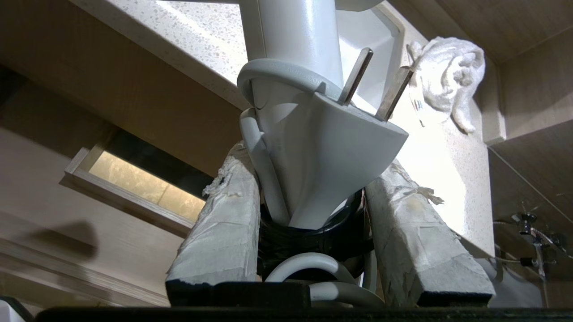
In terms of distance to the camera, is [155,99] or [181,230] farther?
[181,230]

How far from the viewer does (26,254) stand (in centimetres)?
61.1

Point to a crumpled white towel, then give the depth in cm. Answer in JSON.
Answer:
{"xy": [448, 75], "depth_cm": 54.7}

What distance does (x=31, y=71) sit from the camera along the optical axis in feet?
1.629

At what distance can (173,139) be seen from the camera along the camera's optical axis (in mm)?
562

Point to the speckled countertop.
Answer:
[197,40]

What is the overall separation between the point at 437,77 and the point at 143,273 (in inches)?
31.35

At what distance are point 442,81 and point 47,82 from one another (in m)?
0.726

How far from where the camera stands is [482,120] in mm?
665

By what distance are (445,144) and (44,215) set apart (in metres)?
0.869

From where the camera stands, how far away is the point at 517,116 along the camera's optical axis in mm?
613

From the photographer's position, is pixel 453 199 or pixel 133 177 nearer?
pixel 453 199

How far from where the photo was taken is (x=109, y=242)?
693 mm

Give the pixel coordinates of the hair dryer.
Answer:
[304,112]

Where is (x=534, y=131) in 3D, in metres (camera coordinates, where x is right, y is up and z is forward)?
(0.497, 0.059, 0.573)

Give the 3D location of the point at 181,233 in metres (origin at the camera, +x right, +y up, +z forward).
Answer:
(-0.278, -0.191, 0.766)

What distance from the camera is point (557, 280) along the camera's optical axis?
101.7cm

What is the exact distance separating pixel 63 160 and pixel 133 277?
328mm

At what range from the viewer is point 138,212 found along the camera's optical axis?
2.382ft
